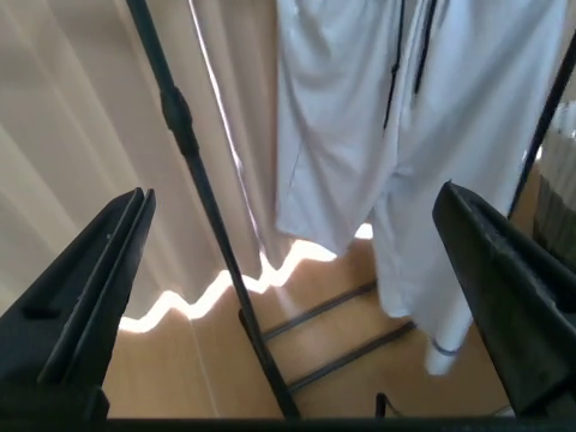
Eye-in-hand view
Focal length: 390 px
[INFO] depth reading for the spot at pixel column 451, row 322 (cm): 57.6
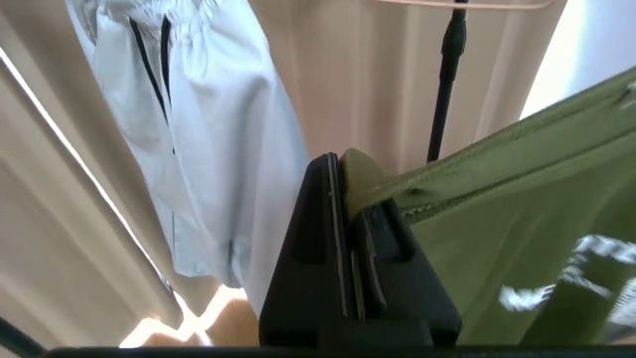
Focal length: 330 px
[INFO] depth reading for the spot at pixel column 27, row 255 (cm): 58.0
